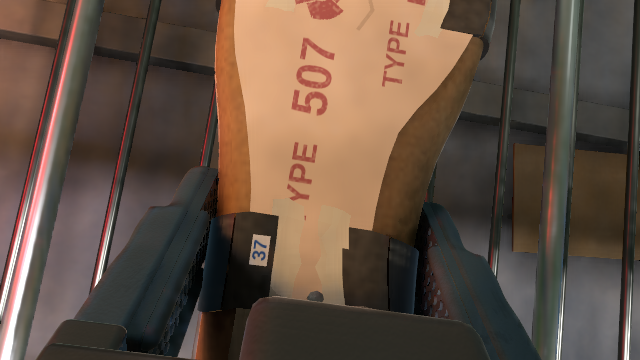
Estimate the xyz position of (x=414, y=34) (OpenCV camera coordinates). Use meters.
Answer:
(0.030, -0.047, 0.134)

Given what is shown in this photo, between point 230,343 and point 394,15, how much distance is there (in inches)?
4.38

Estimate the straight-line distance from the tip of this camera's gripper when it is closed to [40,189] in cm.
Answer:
10.5

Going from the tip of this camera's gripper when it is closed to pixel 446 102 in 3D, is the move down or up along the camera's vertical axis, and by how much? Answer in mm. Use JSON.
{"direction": "up", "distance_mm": 39}

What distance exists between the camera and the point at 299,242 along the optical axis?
4.74 inches

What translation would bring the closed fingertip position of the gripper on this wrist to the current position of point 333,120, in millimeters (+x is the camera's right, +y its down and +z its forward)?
(6, -32, -30)

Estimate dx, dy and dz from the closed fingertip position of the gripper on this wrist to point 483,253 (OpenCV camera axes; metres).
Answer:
(0.193, 0.072, 0.330)

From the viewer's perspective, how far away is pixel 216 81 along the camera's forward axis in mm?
141

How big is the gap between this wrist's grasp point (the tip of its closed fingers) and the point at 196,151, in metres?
0.34

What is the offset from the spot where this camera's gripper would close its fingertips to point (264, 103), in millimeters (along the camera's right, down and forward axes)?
(-15, -37, -31)

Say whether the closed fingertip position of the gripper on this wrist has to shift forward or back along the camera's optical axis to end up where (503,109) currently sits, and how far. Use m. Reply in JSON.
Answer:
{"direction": "forward", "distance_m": 0.258}

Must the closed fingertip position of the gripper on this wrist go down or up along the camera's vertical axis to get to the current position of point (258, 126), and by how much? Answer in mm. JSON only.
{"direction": "up", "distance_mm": 30}

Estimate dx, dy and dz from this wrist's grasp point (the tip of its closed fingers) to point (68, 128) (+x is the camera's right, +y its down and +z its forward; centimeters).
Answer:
(-9.7, -3.4, 0.6)

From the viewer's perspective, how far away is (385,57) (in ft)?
0.43

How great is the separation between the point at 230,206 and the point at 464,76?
0.09m

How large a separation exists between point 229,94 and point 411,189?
0.209 feet

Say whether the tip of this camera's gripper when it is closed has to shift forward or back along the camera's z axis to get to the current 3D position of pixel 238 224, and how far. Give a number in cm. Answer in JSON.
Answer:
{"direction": "back", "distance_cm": 3.8}

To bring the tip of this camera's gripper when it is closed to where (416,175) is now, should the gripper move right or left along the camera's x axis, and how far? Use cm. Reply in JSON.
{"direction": "right", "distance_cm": 3.2}

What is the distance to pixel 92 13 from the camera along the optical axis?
17.0 cm

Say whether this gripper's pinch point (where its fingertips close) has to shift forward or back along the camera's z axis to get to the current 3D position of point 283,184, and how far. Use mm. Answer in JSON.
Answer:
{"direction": "back", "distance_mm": 35}
